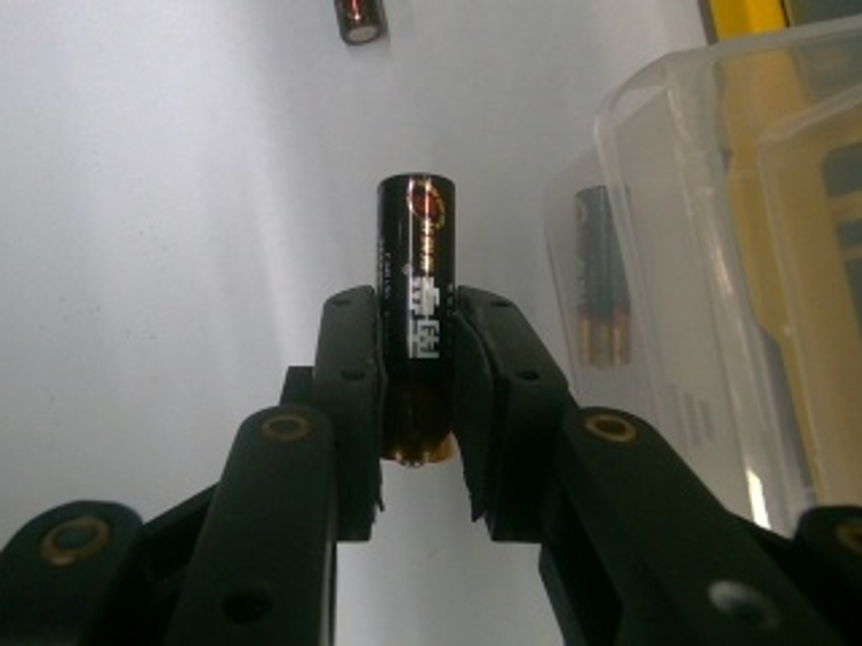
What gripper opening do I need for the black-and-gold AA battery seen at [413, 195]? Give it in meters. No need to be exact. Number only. 0.01
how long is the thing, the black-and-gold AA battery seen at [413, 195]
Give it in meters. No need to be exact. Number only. 0.05
